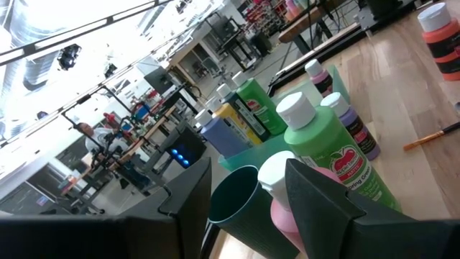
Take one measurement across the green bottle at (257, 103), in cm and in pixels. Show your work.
Real size ≈ 4.6 cm
Endpoints: (251, 109), (267, 96)
Size in pixels = √((267 − 251)² + (109 − 96)²) = 21 px
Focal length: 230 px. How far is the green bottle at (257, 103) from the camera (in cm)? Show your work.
Depth = focal length × real size ÷ size in pixels = 230 × 4.6 ÷ 21 = 50.4 cm
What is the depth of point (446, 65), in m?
0.30
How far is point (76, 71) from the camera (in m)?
3.77
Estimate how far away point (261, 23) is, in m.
4.51
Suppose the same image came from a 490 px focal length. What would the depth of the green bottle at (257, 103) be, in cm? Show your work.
Depth = focal length × real size ÷ size in pixels = 490 × 4.6 ÷ 21 = 107.3 cm
